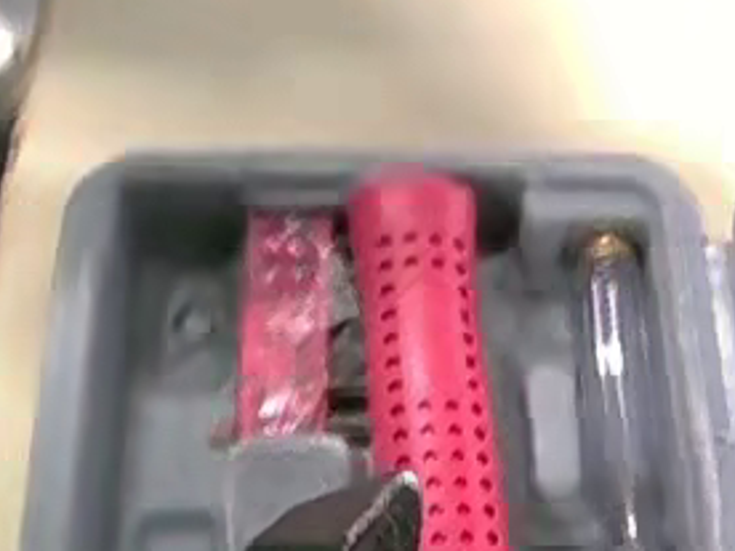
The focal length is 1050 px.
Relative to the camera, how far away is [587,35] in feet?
0.802

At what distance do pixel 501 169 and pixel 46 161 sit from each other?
0.319 ft

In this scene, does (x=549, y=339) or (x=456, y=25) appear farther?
(x=456, y=25)

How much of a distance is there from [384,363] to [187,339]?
0.042 metres

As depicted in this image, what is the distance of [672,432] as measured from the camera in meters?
0.177

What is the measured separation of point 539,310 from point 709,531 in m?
0.057

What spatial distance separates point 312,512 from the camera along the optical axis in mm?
87

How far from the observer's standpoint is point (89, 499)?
7.43 inches

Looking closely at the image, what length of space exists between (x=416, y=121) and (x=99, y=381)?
87 mm

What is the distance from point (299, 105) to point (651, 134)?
0.077 metres

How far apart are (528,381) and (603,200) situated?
0.127 feet

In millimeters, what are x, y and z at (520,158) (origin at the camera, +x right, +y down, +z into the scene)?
(30, -23, 206)

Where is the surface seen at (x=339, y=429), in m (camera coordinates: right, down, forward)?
(-0.005, 0.028, 0.190)

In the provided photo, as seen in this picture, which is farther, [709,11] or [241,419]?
[709,11]

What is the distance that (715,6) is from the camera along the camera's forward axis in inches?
9.72

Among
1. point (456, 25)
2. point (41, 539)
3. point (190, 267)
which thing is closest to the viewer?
point (41, 539)

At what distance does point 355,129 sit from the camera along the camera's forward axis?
9.28 inches

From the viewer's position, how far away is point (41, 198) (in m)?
0.232

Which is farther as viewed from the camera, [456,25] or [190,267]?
[456,25]

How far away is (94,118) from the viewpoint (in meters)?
0.243

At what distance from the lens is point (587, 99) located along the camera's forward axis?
0.771 feet

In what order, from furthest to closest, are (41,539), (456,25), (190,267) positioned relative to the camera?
(456,25) → (190,267) → (41,539)

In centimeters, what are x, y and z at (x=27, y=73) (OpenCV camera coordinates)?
(-7.3, -4.3, 25.2)
